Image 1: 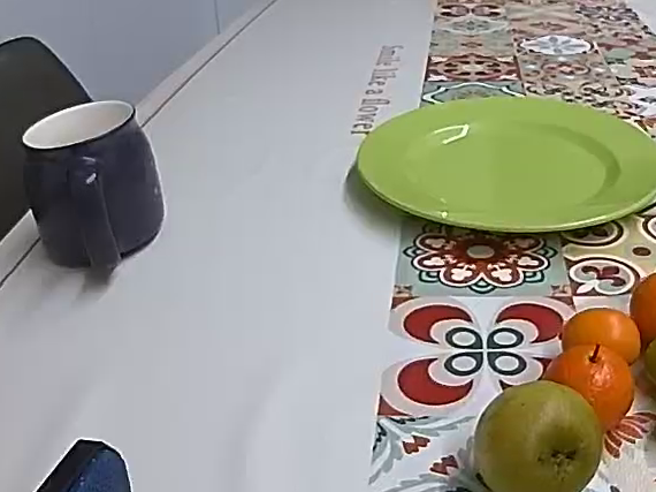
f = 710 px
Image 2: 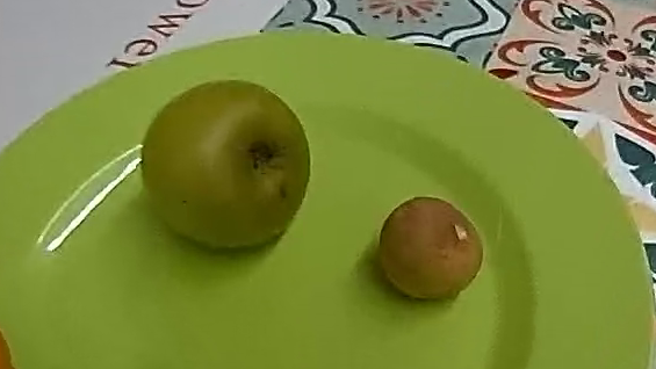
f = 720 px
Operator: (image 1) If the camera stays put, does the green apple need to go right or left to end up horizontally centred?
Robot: Left
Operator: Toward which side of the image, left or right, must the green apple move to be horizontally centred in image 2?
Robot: Right
